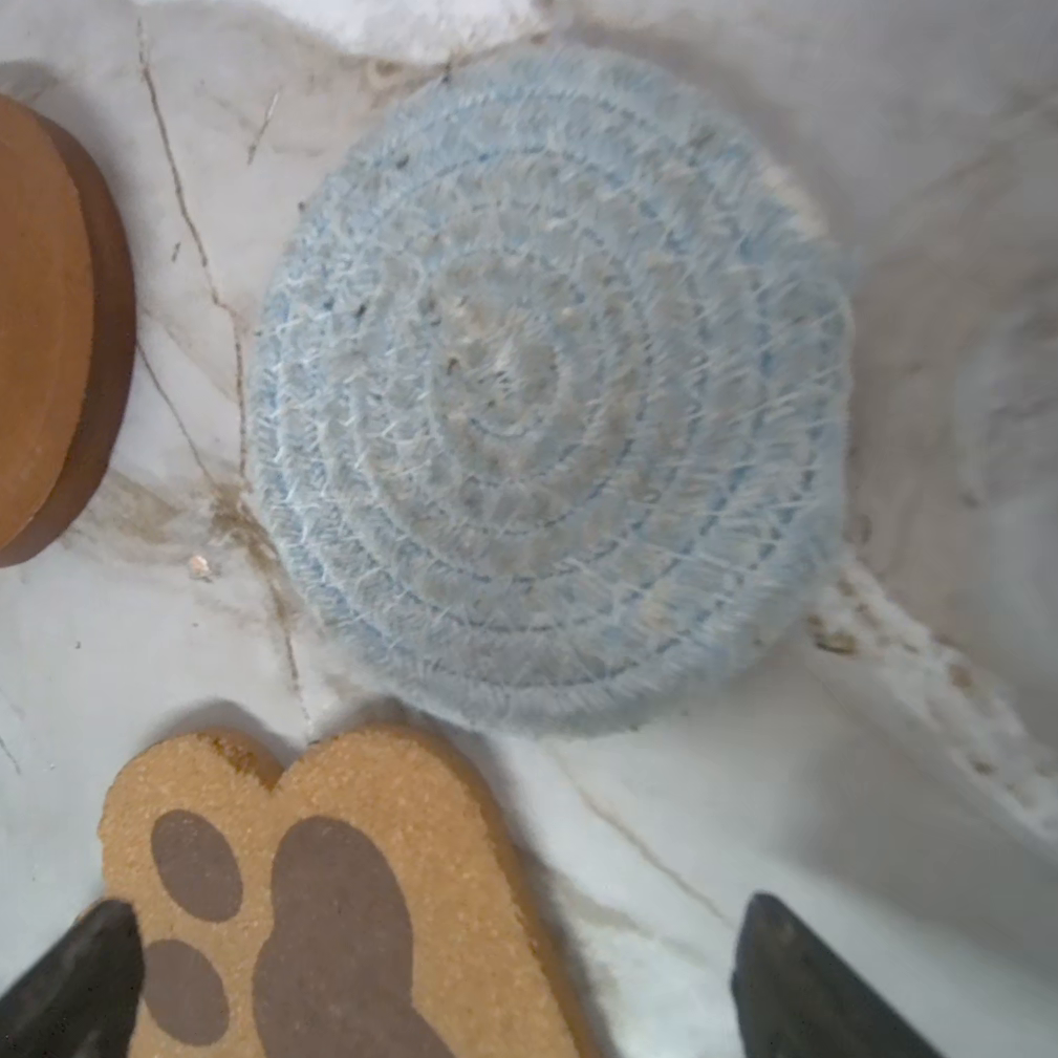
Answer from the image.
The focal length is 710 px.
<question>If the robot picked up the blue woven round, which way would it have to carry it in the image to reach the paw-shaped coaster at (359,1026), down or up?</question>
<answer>Down</answer>
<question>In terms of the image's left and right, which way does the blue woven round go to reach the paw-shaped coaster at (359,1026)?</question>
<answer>Left</answer>
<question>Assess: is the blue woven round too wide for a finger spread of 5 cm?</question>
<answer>Yes</answer>
